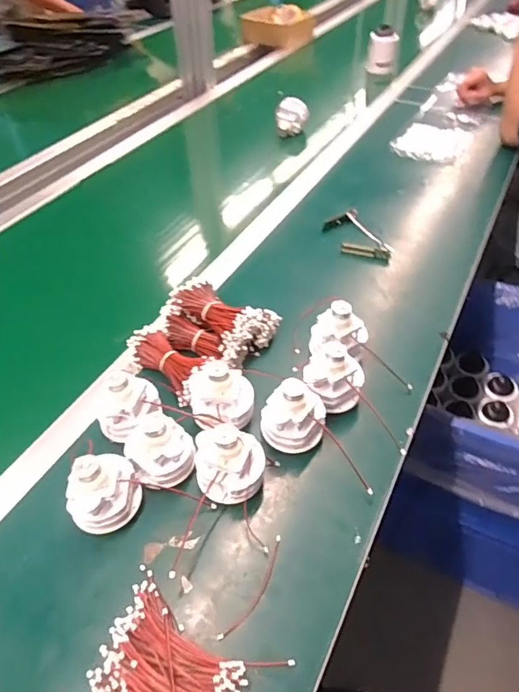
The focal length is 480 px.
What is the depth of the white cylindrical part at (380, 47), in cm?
143.2
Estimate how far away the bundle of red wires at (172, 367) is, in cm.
61.1
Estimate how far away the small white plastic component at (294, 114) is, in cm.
113.7
